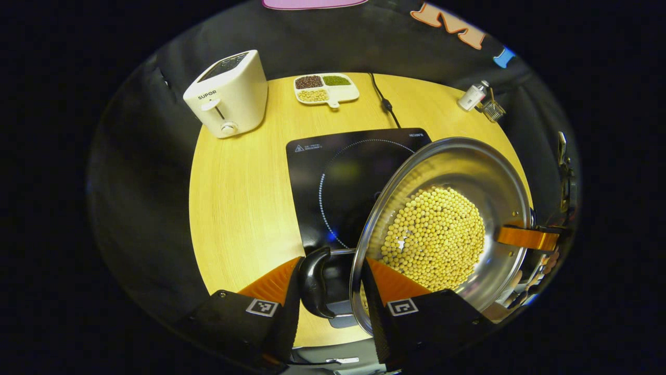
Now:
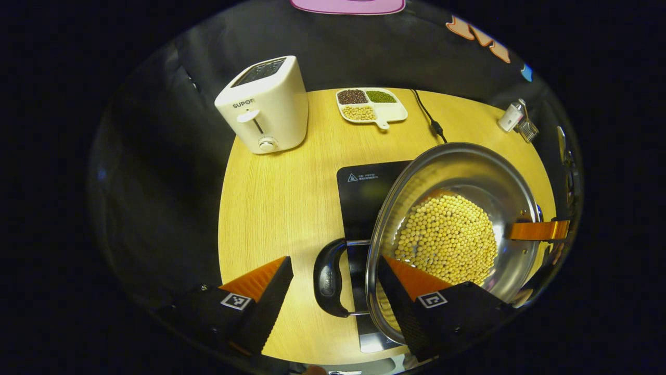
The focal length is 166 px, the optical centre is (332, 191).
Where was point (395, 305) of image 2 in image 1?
on the gripper
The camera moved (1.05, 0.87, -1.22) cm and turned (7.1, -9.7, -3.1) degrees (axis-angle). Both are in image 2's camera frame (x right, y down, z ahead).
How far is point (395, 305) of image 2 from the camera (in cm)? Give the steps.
Match in image 1: it moves with the camera, so can't triangulate
Depth by eye ~ 8.4 cm
